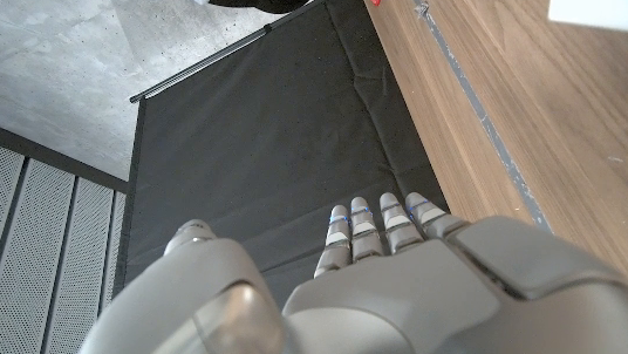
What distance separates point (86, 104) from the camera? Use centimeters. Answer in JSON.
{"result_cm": 119.1}
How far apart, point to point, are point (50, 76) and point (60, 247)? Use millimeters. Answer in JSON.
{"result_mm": 695}
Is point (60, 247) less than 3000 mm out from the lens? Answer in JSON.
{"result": true}
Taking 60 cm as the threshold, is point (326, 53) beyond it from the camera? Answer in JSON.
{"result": true}
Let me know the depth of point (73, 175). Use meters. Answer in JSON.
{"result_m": 1.421}
